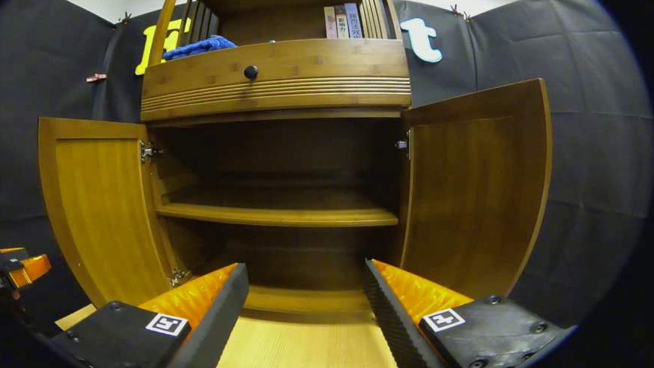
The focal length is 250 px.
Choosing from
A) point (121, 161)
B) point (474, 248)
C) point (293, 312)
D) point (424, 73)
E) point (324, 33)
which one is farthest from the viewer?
point (424, 73)

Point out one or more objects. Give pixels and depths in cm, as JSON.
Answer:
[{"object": "dark knob", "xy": [249, 71], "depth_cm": 35.4}, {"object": "blue cloth", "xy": [199, 45], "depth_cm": 38.7}, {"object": "wooden shoe cabinet", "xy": [277, 80], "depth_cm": 37.6}, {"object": "bare inner shelf", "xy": [277, 213], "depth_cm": 49.5}]

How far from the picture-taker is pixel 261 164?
0.79 meters

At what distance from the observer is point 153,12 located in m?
0.63

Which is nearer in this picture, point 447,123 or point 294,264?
point 447,123

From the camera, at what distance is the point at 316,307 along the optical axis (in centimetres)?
54.2

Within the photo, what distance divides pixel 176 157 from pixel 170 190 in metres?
0.10

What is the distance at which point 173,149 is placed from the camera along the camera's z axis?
1.712 feet

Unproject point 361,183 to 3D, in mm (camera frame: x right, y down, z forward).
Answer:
(117, 0, 796)

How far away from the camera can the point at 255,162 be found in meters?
0.79

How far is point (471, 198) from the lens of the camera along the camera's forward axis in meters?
0.24

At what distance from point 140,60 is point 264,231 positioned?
40.62 inches

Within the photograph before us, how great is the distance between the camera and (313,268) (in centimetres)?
73.9

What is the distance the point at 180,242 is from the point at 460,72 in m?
1.40

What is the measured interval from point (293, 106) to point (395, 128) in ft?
0.68

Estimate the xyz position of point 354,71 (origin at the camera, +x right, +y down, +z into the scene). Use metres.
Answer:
(0.054, -0.221, 0.376)

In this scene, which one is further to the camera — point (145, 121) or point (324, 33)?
point (324, 33)

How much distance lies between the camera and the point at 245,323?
0.52m
